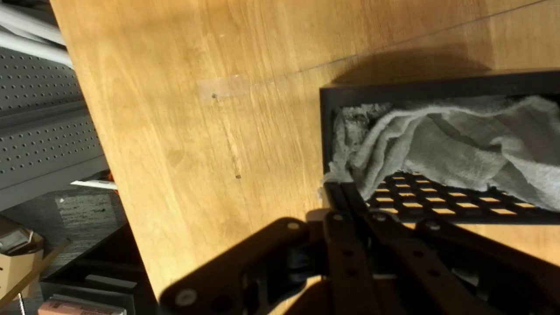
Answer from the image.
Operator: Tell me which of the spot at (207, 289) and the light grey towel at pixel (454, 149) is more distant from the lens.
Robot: The light grey towel at pixel (454, 149) is more distant.
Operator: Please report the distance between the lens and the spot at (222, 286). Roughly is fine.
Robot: Its depth is about 89 millimeters.
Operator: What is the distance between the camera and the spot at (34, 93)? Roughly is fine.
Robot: The depth is 882 millimeters.
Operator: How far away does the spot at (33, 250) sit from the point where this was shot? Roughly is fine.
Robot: Its depth is about 1495 millimeters.
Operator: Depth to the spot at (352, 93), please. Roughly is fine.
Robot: 165 millimeters or so.
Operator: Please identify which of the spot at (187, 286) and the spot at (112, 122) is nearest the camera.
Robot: I'd say the spot at (187, 286).
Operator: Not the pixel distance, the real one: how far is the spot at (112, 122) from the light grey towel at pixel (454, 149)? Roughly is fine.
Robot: It's about 335 millimeters.
